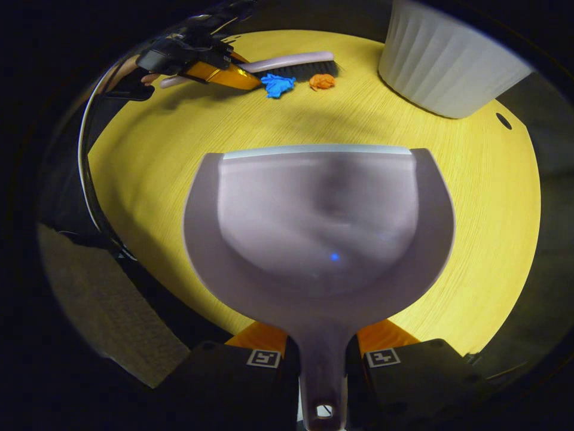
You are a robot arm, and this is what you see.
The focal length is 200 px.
Next, the distance between pixel column 209, row 114 and pixel column 249, row 148. Give it in inches. Digits only. -> 4.6
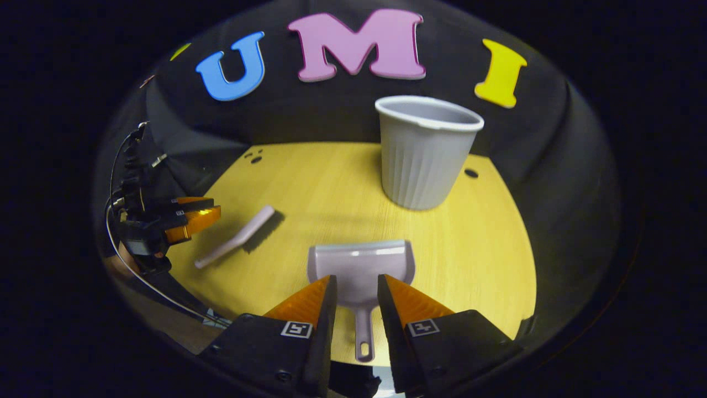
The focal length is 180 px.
Next, the distance between pixel column 403, row 217 and pixel column 414, row 326. Give it in inches. Digits only. -> 15.5
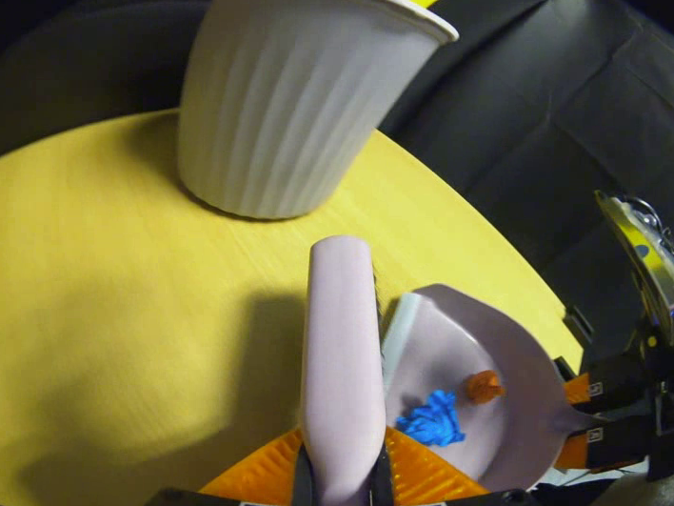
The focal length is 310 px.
Next, the distance between pixel column 356, row 477 and pixel column 338, row 348. Give it in inches. Digits only. -> 2.5
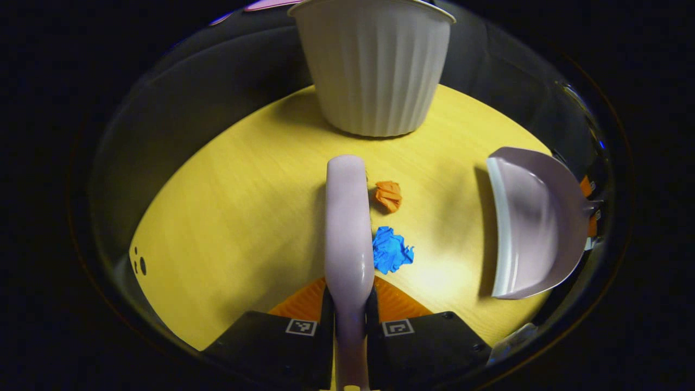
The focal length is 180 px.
Next, the distance between pixel column 272, row 126 and pixel column 443, row 183. Give it in inches. Digits only. -> 10.6
